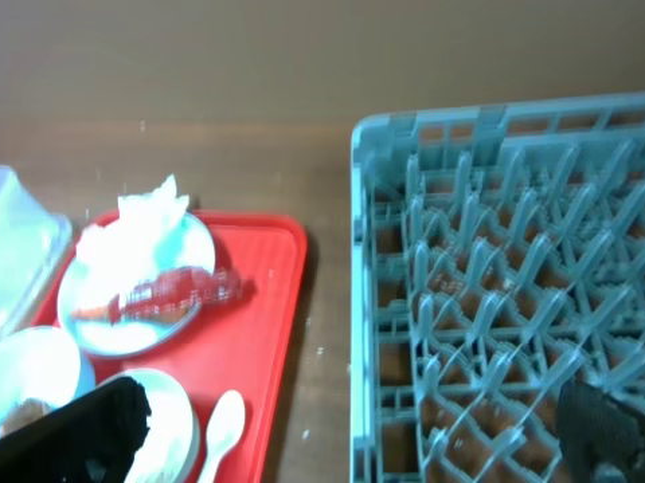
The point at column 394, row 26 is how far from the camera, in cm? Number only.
47.4
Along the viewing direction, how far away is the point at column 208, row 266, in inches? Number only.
20.0
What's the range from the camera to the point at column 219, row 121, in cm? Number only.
66.3
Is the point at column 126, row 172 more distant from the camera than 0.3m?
yep
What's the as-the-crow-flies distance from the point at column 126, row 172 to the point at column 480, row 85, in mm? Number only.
492
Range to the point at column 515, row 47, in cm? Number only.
46.4
